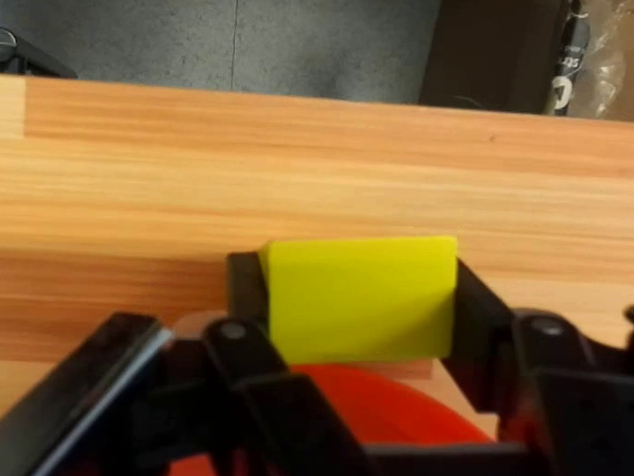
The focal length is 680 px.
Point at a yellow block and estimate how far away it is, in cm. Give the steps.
Position in the image: (362, 300)
Endpoints: (358, 239), (362, 362)
Span in pixels = sqrt((362 - 358)^2 + (362 - 239)^2) = 123 px
Physical span ≈ 2.8 cm
Distance = focal length * physical span / span in pixels = 680 * 2.8 / 123 = 15.5 cm
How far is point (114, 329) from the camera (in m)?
0.122
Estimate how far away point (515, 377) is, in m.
0.123
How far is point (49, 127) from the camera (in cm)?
18.5
